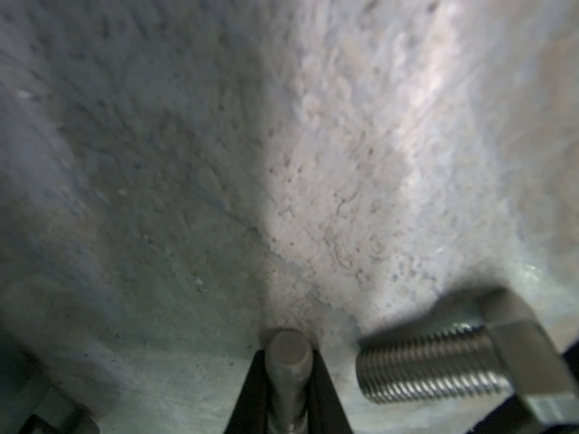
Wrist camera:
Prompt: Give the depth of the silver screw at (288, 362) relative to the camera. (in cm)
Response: Roughly 7.7 cm.

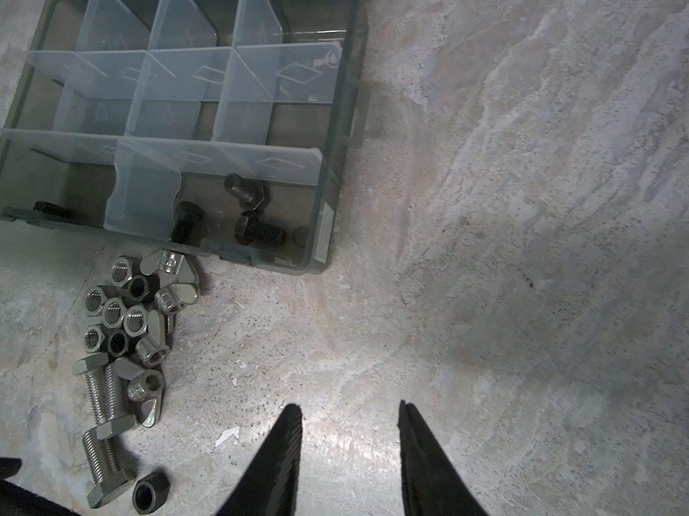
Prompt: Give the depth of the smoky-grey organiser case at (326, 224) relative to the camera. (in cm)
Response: Roughly 18.8 cm.

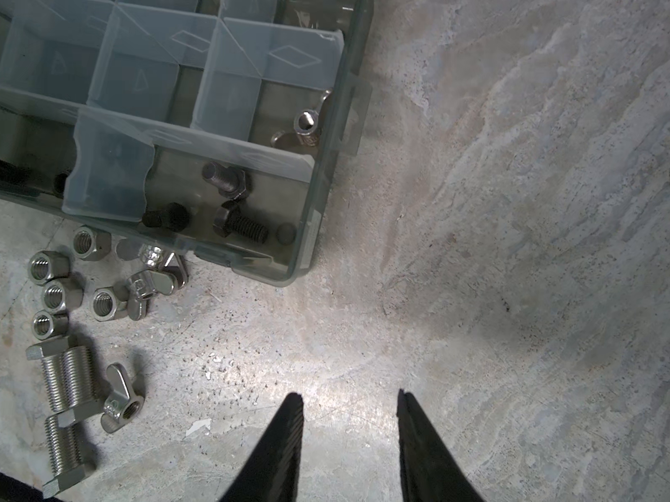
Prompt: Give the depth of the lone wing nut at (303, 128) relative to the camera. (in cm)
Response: Roughly 20.5 cm.

